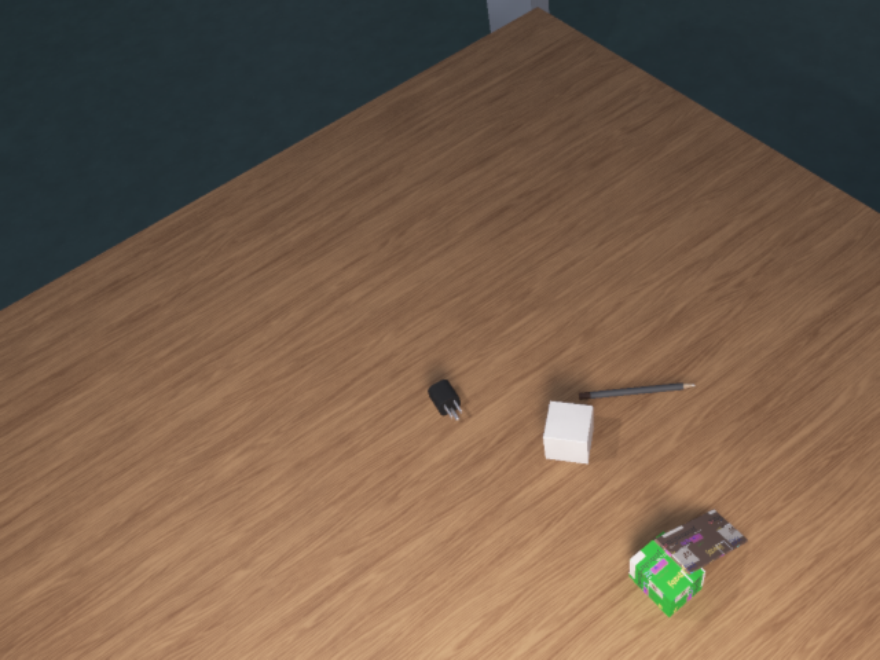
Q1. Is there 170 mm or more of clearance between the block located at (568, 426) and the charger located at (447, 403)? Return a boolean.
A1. false

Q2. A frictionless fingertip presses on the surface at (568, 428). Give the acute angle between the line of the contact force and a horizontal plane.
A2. roughly 90°

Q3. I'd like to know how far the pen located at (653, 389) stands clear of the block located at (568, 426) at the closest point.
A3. roughly 34 mm

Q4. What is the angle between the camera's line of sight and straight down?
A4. roughly 39°

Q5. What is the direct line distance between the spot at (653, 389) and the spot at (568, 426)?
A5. roughly 130 mm

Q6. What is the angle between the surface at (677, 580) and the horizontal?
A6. roughly 0°

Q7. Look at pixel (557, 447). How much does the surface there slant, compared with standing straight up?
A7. roughly 0°

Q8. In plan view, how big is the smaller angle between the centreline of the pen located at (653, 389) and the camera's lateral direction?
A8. roughly 1°

